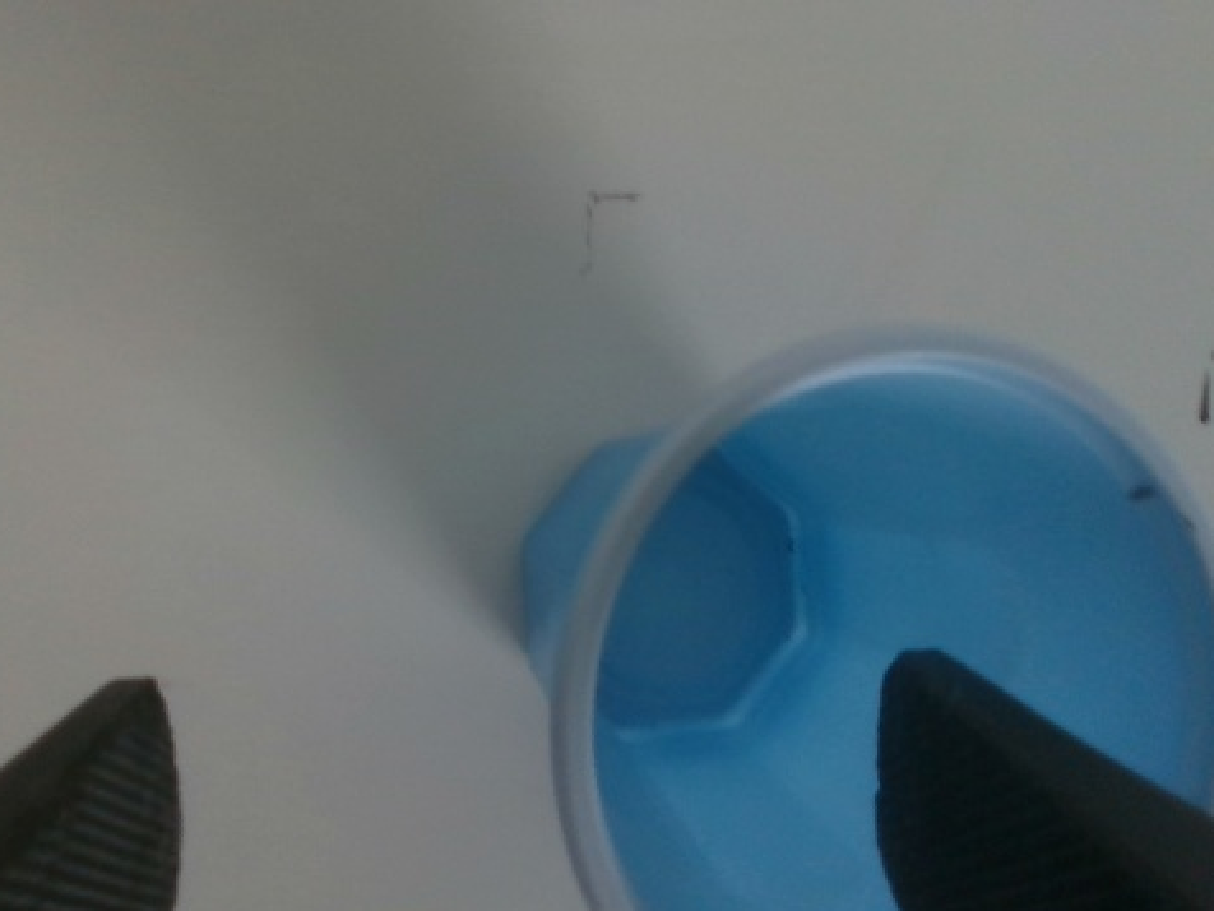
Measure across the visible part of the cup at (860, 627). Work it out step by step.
Actual span ~ 11.5 cm
Endpoints: (551, 730), (1195, 516)
Apparent span = sqrt((1195 - 551)**2 + (730 - 516)**2) = 679 px
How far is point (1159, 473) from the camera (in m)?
0.19
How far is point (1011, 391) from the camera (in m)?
0.19
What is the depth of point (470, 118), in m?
0.17
